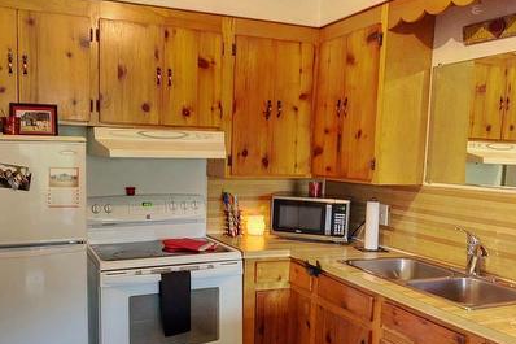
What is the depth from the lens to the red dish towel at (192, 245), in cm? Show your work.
Edges: (162, 245), (215, 245)
Actual span parallel to the image plane ≈ 30.8 cm
Span in the image = 215 - 162 = 53 px
Focal length ≈ 460 px
Depth = focal length × actual span / span in the image = 460 × 30.8 / 53 = 267.3 cm
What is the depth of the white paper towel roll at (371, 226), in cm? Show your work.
Edges: (372, 200), (370, 251)
Actual span parallel to the image plane ≈ 29.8 cm
Span in the image = √((372 - 370)² + (251 - 200)²) = 51 px
Depth = focal length × actual span / span in the image = 460 × 29.8 / 51 = 268.8 cm
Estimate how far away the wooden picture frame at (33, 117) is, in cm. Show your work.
Edges: (9, 116), (57, 118)
Actual span parallel to the image plane ≈ 25.7 cm
Span in the image = √((57 - 9)² + (118 - 116)²) = 48 px
Depth = focal length × actual span / span in the image = 460 × 25.7 / 48 = 246.3 cm
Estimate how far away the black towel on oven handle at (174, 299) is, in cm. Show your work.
Edges: (174, 271), (174, 335)
Actual span parallel to the image plane ≈ 33.5 cm
Span in the image = 335 - 271 = 64 px
Depth = focal length × actual span / span in the image = 460 × 33.5 / 64 = 240.8 cm
